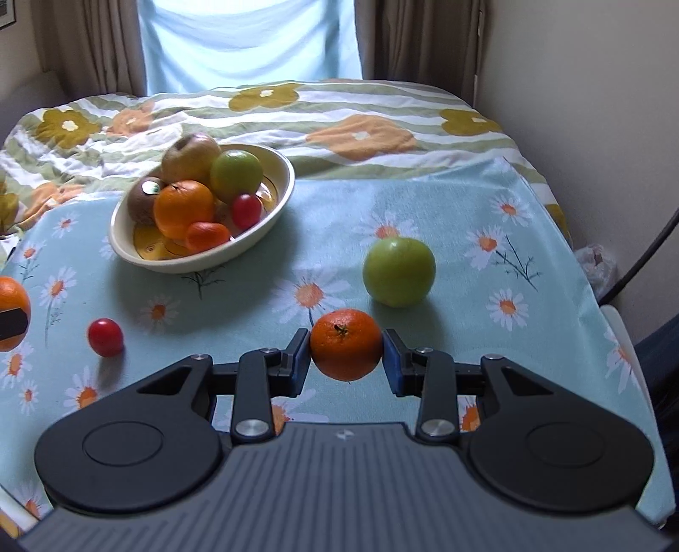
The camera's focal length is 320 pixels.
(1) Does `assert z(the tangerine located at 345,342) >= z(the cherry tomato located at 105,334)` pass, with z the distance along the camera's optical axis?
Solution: no
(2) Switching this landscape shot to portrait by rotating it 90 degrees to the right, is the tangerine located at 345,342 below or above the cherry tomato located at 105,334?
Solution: below
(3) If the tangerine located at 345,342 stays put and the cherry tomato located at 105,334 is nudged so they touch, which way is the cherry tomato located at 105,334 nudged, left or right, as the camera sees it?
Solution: right
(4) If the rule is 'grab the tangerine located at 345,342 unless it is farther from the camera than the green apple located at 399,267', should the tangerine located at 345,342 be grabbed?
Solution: yes
